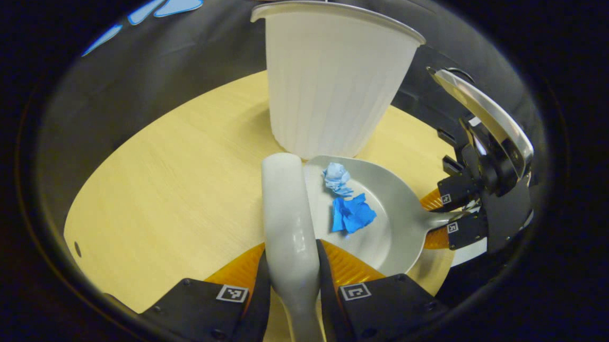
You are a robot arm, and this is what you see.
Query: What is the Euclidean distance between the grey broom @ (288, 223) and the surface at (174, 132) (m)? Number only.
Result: 0.410
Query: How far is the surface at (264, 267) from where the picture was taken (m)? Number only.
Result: 0.092
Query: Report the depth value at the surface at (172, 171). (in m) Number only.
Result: 0.262
